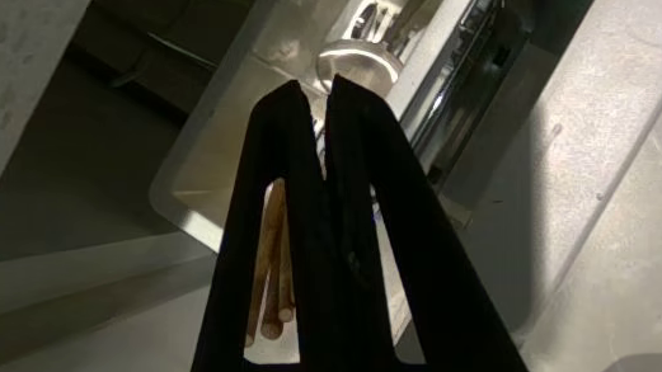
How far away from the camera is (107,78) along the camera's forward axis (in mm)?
430

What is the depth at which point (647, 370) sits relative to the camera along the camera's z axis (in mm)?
875

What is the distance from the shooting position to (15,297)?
0.937ft

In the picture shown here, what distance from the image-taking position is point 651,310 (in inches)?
34.22

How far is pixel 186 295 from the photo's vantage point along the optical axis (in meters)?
0.42

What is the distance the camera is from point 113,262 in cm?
34.6

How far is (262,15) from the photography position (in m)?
0.38

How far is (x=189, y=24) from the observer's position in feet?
1.39

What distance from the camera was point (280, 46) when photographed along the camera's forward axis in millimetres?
387
